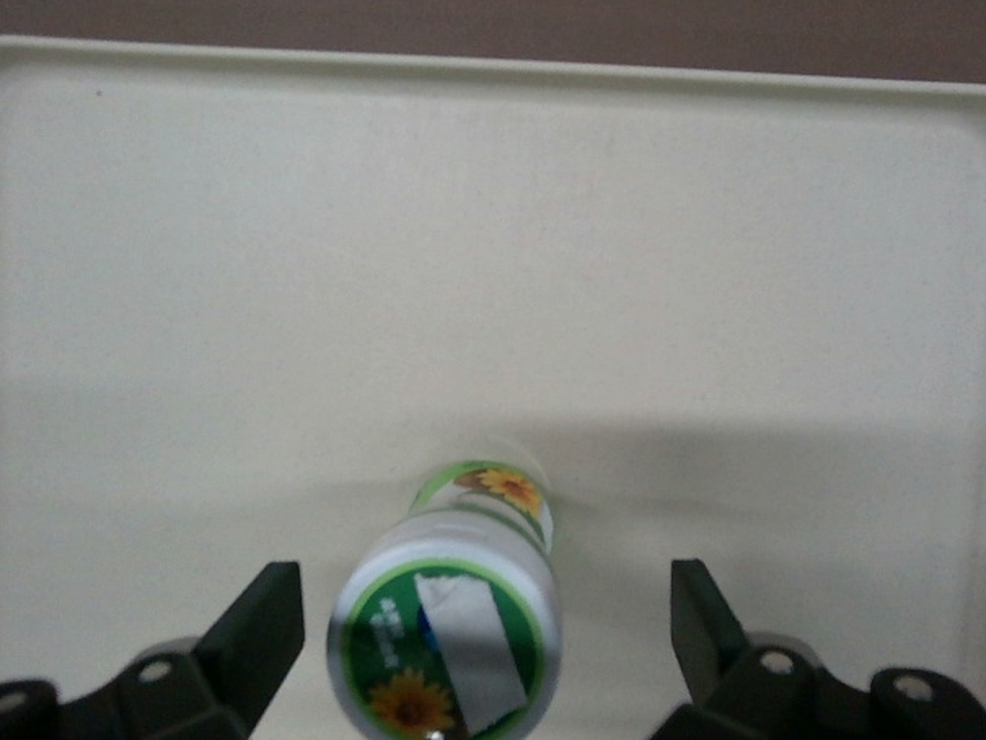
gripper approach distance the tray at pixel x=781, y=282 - 7.2 cm
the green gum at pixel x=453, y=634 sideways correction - 0.6 cm to the left
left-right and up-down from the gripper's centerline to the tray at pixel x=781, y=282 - 9.7 cm to the right / 6.8 cm up
